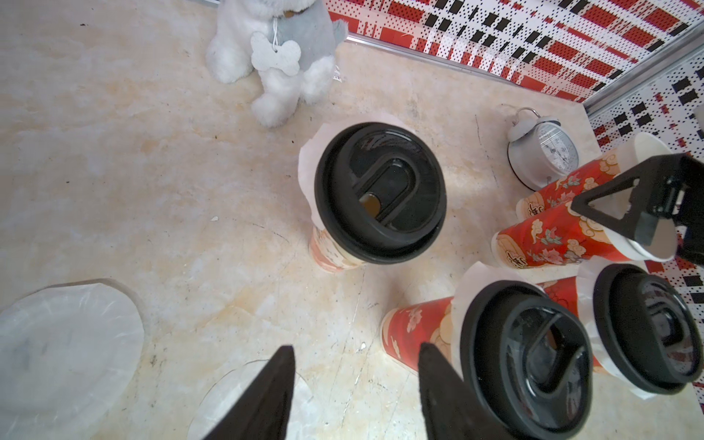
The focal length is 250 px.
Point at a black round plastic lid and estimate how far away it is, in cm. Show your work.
Position in the image: (524, 343)
Opposite edges: (461, 359), (591, 361)
Apparent span = √((591 − 461)² + (361 − 359)²) = 130 px
Real span ≈ 8.1 cm
Depth = focal length × real span / apparent span = 250 × 8.1 / 130 = 15.6 cm
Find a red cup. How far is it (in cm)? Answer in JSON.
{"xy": [416, 324], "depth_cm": 22.1}
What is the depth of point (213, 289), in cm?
26.5
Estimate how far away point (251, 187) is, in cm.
31.0
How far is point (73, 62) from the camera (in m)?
0.292
